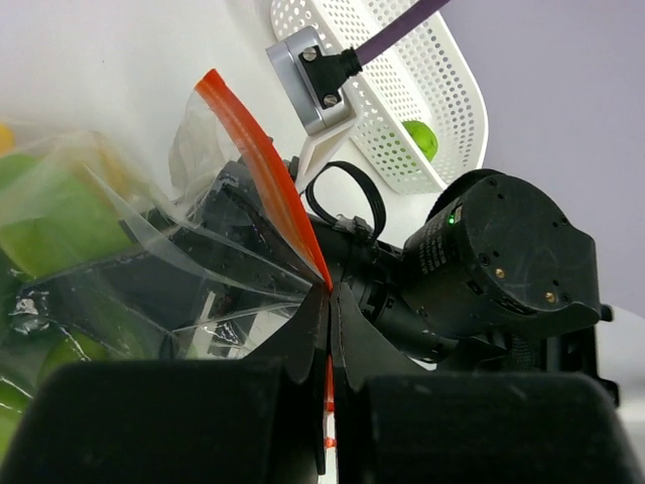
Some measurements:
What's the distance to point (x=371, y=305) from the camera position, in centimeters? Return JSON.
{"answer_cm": 19.6}
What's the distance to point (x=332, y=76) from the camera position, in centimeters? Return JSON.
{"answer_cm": 16.1}
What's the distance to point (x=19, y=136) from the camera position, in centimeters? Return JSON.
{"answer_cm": 26.1}
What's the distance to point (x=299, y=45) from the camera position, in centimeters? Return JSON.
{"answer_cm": 15.7}
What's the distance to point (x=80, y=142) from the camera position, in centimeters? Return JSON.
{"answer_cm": 27.5}
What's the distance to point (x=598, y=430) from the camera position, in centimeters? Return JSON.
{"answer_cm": 3.1}
